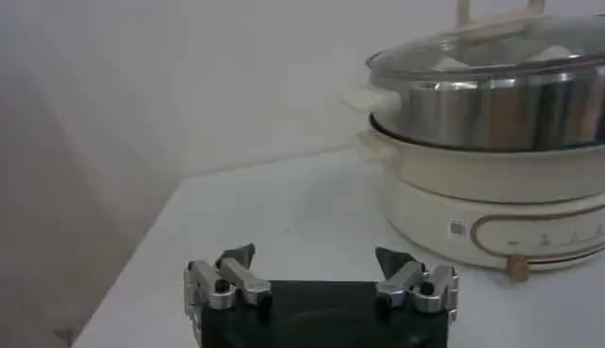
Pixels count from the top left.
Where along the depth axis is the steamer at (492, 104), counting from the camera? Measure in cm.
The camera is 25.1 cm from the steamer at (492, 104).
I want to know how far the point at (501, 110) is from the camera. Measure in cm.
I'd say 25.0 cm.
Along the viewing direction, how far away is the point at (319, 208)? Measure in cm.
Its depth is about 51.4 cm.
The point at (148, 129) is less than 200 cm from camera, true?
yes
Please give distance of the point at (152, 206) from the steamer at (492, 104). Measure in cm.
Just about 76.7 cm.
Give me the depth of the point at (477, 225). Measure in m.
Depth: 0.314 m.
